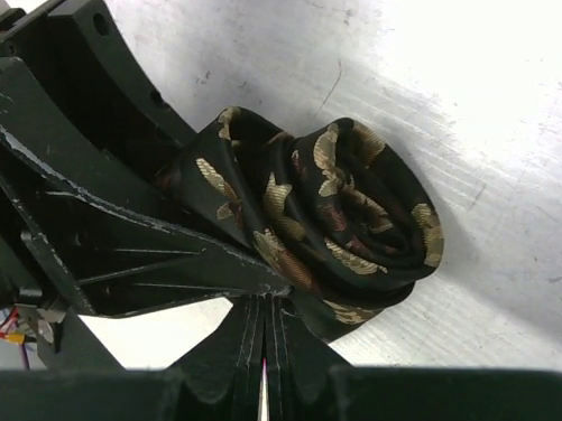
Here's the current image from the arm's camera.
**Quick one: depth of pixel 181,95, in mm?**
229 mm

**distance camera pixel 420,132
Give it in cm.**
15.9 cm

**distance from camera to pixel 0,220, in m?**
0.141 m

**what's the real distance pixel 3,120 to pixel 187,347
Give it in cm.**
21.5 cm

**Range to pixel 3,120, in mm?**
113 mm

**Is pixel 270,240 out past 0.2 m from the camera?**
no

